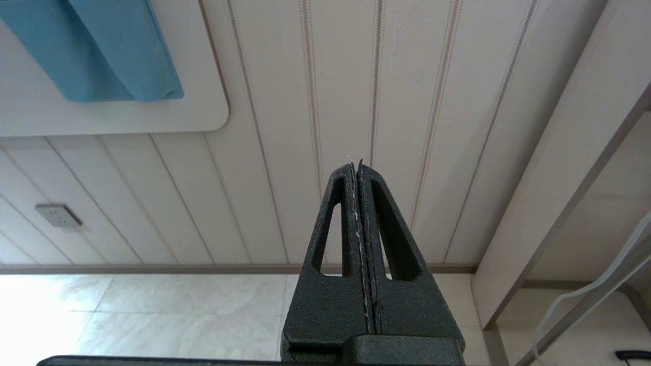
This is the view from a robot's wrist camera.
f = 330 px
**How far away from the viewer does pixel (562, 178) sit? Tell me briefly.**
The estimated depth of pixel (562, 178) from the camera is 613 mm.

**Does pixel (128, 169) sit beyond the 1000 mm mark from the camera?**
No

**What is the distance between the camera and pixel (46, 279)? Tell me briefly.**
Pixel (46, 279) sits 1180 mm from the camera.

